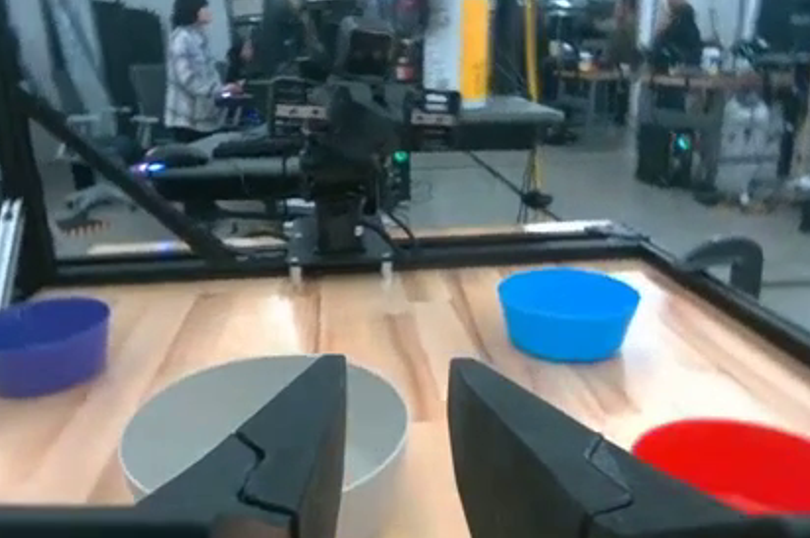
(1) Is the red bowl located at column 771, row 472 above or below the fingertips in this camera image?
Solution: Below.
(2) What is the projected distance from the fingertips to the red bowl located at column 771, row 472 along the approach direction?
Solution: 7 in.
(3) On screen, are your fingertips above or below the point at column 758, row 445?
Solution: Above.
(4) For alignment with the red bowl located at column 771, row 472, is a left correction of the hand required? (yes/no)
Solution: No.
